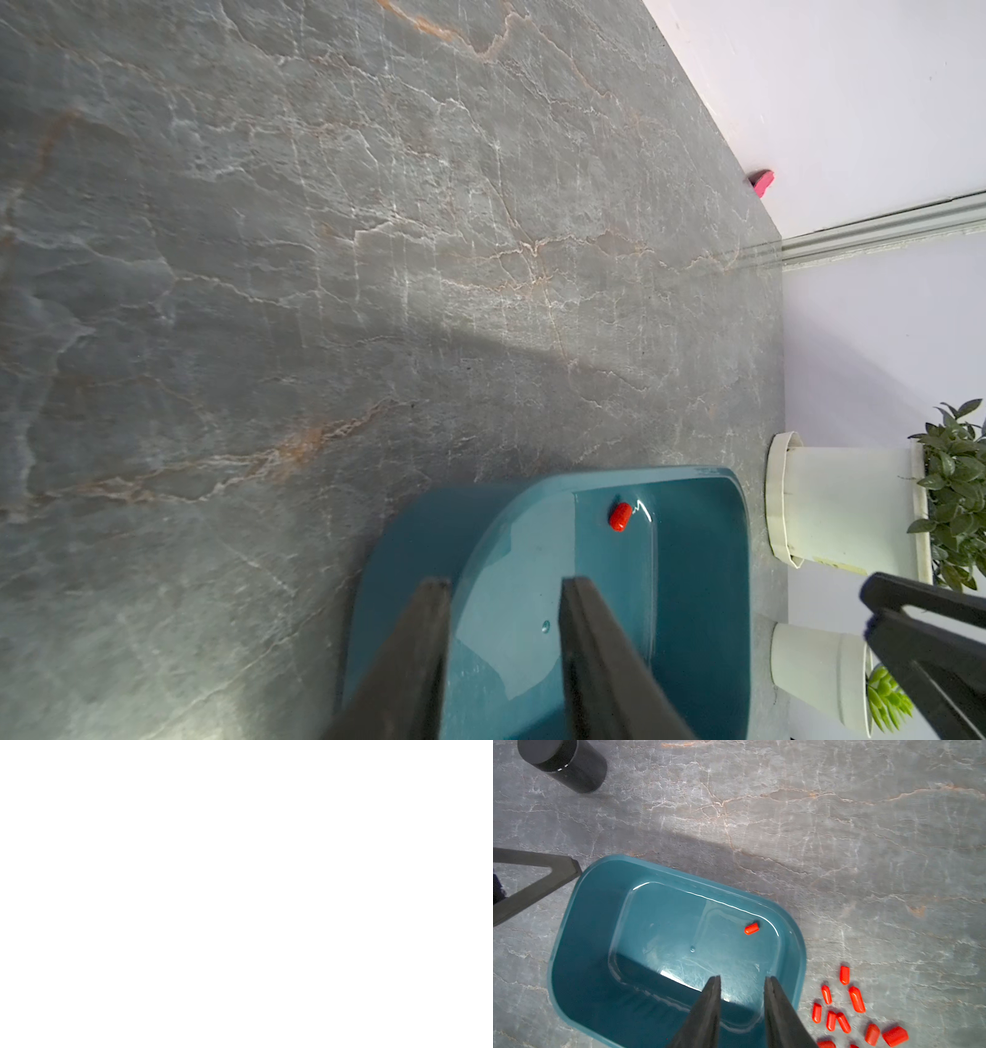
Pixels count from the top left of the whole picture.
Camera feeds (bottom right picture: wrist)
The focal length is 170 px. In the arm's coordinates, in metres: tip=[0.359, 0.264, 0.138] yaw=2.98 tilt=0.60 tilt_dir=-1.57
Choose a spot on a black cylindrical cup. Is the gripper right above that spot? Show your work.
Black cylindrical cup: at (565, 763)
Going straight down, the gripper lands at: (752, 947)
Error right in the image: about -0.225 m
Error up in the image: about 0.208 m
Image right, in the arm's axes = (cos(yaw), sin(yaw)) = (cos(2.98), sin(2.98)) = (-0.987, 0.161)
Image up, in the arm's axes = (-sin(yaw), cos(yaw)) = (-0.161, -0.987)
Move = error right * image right + error up * image up = -0.225 * (-0.987, 0.161) + 0.208 * (-0.161, -0.987) = (0.189, -0.242) m
Goal = tip + move = (0.359, 0.264) + (0.189, -0.242) = (0.548, 0.022) m
Length of the move = sqrt(0.189^2 + (-0.242)^2) = 0.307 m
Lined up (within 0.02 m)? 0.307 >= 0.02, so no
